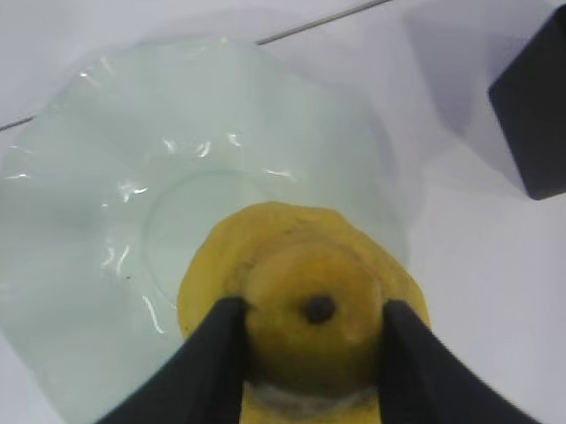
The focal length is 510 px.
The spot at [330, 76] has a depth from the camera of 32.3cm.
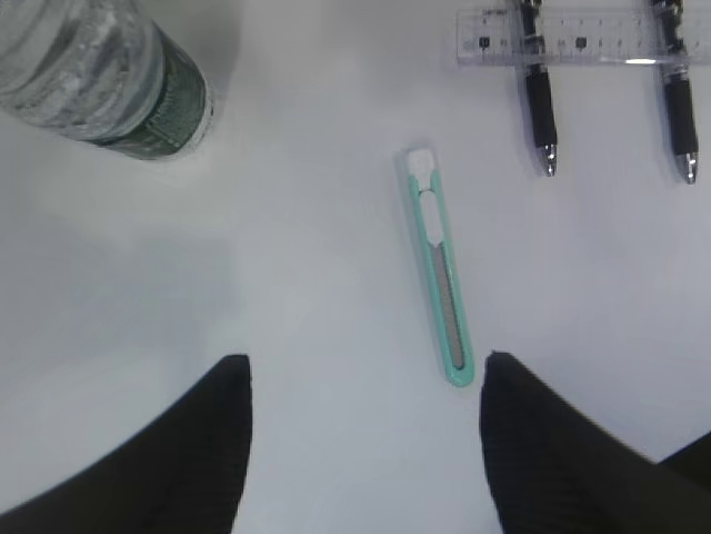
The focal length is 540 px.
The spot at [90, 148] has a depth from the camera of 30.1cm.
